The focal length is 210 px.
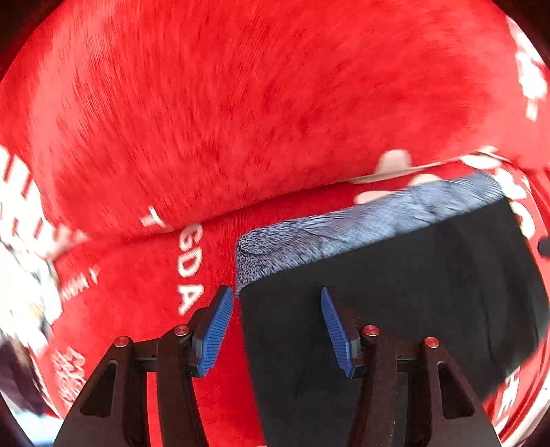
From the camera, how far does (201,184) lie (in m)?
0.19

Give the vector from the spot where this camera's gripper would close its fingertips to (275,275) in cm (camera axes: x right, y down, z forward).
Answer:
(0.1, -0.8, 1.4)

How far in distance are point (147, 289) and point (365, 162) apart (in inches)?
11.93

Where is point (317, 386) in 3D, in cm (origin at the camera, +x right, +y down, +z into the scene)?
(2.6, 9.5, 10.9)

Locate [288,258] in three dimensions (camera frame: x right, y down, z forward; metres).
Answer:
(0.009, 0.015, 0.148)

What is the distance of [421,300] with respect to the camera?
0.386 ft

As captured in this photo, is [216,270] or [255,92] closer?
[255,92]

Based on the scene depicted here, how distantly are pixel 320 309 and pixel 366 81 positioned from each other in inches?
6.72

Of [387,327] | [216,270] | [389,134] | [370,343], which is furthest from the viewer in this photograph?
[216,270]

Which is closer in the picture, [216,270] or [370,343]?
[370,343]

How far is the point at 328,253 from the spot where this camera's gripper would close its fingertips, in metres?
0.04

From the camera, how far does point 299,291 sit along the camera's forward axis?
137mm

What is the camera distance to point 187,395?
4.7 centimetres

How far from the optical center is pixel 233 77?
0.12m

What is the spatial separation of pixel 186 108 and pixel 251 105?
0.05 m

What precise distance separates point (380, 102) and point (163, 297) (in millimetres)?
307

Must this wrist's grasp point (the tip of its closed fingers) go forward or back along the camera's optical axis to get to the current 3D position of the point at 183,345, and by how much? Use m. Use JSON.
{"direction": "back", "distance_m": 0.059}

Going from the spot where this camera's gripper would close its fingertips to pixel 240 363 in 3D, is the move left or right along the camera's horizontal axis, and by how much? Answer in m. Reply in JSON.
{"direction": "left", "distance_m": 0.033}

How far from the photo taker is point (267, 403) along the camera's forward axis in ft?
0.36

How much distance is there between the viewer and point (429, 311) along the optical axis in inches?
4.46

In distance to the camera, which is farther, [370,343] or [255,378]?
[255,378]

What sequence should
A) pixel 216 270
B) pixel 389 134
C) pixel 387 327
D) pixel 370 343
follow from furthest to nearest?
pixel 216 270
pixel 389 134
pixel 387 327
pixel 370 343

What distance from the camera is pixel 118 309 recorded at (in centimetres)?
23.7

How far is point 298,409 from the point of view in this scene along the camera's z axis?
10.5 cm

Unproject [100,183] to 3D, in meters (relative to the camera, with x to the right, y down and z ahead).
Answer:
(-0.188, -0.057, 0.166)

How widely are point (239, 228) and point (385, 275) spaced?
166mm

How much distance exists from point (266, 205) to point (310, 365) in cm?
17.6
